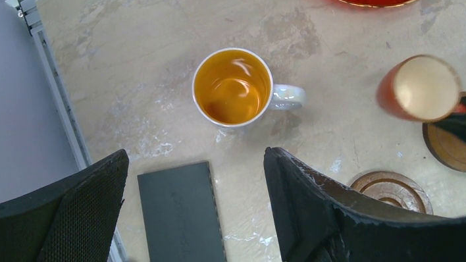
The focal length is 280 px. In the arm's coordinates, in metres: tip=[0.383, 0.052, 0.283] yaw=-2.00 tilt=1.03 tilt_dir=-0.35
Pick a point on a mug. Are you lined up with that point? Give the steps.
Mug: pixel (419, 87)
Spot straight below the gripper: (230, 160)
Gap right in the image: about 0.189 m
Gap up in the image: about 0.068 m
Image right, in the arm's axes = (cos(yaw), sin(yaw)) = (cos(-2.00), sin(-2.00)) = (-0.416, -0.909)
Image up, in the arm's axes = (-sin(yaw), cos(yaw)) = (0.909, -0.416)
Move = gap right * image right + gap up * image up = 0.189 * (-0.416, -0.909) + 0.068 * (0.909, -0.416) = (-0.017, -0.200) m
Goal = tip + move = (0.383, 0.052) + (-0.017, -0.200) = (0.366, -0.148) m
Distance to move = sqrt((-0.017)^2 + (-0.200)^2) = 0.201 m
Lined up (within 0.02 m)? 0.201 >= 0.02, so no
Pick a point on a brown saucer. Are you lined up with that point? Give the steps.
Brown saucer: pixel (386, 186)
Spot straight below the gripper: (230, 160)
Gap right in the image: about 0.209 m
Gap up in the image: about -0.033 m
Image right, in the arm's axes = (cos(yaw), sin(yaw)) = (cos(-2.00), sin(-2.00)) = (-0.416, -0.909)
Image up, in the arm's axes = (-sin(yaw), cos(yaw)) = (0.909, -0.416)
Move = gap right * image right + gap up * image up = 0.209 * (-0.416, -0.909) + (-0.033) * (0.909, -0.416) = (-0.117, -0.176) m
Goal = tip + move = (0.383, 0.052) + (-0.117, -0.176) = (0.266, -0.124) m
Distance to move = sqrt((-0.117)^2 + (-0.176)^2) = 0.211 m
Lined up (within 0.02 m)? 0.211 >= 0.02, so no
